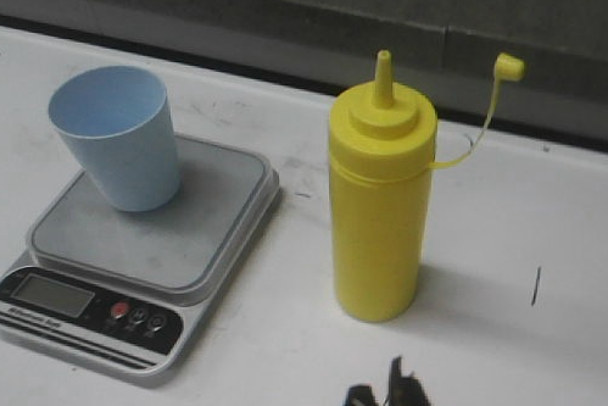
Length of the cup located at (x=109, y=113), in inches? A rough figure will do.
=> 4 in end to end.
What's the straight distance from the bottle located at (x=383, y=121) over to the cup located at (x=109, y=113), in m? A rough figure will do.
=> Straight line: 0.23 m.
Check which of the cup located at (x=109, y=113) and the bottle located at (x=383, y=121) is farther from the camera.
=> The farther one is the cup.
